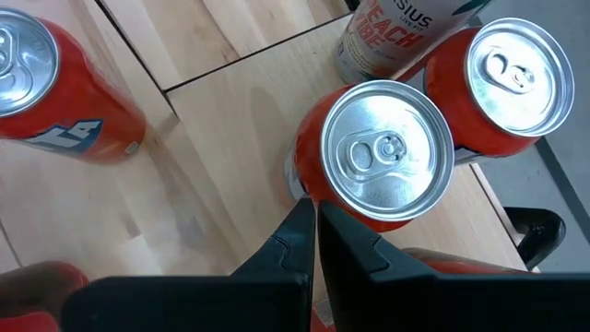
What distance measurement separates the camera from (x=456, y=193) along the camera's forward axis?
0.823 feet

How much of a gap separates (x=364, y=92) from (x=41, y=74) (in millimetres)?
148

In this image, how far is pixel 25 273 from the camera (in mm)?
199

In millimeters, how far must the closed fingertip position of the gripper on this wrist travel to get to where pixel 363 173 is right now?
21

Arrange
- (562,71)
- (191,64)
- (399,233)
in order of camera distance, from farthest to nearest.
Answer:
1. (191,64)
2. (399,233)
3. (562,71)

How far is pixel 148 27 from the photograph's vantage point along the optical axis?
272 mm

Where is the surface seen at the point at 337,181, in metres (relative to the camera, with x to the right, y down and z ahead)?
(0.016, 0.006, 0.108)

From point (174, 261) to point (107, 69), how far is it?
176 mm

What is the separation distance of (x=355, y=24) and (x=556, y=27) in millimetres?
1869

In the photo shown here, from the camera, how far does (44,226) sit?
0.774 feet

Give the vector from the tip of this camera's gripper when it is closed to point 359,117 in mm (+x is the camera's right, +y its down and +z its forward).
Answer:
(15, -36, 5)

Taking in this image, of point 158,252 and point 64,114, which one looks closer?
point 64,114

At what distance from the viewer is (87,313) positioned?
3.5 centimetres

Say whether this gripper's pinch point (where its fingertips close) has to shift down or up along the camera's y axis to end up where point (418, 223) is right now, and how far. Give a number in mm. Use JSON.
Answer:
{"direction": "down", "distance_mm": 30}

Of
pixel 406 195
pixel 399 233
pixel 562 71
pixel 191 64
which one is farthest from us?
pixel 191 64

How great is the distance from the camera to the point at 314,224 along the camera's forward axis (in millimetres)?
85

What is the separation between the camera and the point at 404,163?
11.4 centimetres

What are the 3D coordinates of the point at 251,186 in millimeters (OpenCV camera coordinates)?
(-31, 17, 223)

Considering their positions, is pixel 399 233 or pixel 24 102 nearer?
pixel 24 102

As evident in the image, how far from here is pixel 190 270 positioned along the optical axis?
25.0 centimetres

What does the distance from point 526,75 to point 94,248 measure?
303mm

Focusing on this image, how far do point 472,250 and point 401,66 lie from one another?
163 millimetres

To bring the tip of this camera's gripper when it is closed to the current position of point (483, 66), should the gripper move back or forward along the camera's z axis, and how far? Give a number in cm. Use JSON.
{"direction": "forward", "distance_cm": 1.8}

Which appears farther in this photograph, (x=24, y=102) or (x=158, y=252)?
(x=158, y=252)

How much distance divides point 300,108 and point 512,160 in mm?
1435

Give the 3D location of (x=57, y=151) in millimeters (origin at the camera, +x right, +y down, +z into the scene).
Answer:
(-143, -7, 180)

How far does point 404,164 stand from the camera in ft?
0.37
